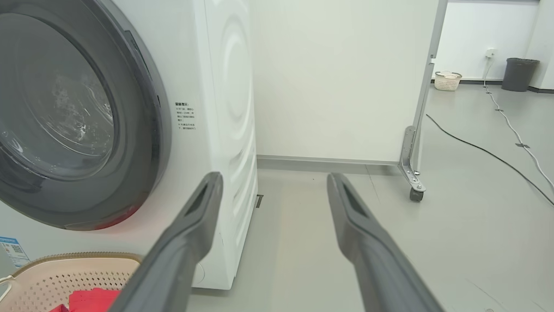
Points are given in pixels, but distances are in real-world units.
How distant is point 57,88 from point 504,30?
10.493 feet

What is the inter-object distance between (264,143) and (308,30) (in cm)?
42.4

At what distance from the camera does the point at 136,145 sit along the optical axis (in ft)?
1.312

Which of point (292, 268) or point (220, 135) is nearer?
point (220, 135)

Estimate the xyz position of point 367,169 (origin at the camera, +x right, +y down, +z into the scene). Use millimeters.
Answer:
(369, 59, 1113)

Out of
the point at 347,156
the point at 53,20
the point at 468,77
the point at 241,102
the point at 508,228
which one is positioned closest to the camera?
the point at 53,20

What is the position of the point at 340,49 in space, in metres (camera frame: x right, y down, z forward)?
(0.203, -0.342, 0.898)

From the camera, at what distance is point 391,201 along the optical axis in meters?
0.915

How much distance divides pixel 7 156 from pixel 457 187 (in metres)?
1.264

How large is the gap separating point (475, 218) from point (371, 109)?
466mm

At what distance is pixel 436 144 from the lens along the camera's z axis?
52.42 inches

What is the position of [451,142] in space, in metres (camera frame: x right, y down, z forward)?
(0.852, -0.064, 1.341)

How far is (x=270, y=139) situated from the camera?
1063 mm

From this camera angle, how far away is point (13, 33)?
0.394 metres

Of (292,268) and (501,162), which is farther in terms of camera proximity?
(501,162)

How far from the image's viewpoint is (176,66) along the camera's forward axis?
0.386 meters

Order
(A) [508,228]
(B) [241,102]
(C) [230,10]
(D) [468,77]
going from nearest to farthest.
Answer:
(C) [230,10] → (B) [241,102] → (A) [508,228] → (D) [468,77]

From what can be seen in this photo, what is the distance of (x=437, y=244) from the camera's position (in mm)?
720

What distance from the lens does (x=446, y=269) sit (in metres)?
0.641

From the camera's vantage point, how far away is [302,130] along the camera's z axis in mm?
1030

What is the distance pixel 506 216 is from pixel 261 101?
86.3cm

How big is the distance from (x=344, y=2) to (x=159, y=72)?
677 millimetres

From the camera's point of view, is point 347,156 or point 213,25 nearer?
point 213,25
